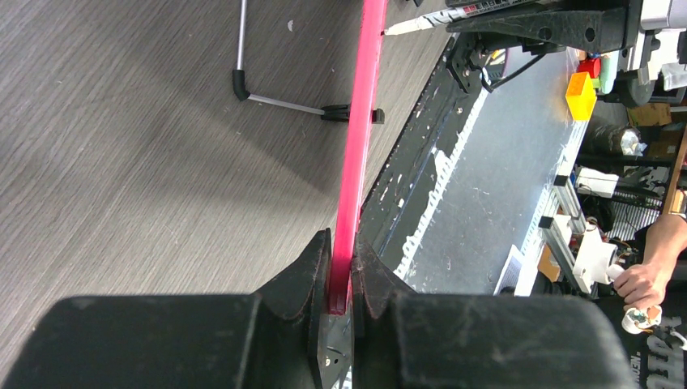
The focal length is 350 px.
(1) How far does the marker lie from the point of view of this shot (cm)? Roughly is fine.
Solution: 26cm.
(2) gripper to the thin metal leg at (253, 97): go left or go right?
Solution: Should be left.
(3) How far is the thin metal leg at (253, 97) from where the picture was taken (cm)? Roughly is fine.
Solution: That's 32cm.
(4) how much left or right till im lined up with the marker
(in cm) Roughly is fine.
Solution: Estimate: 8cm right.
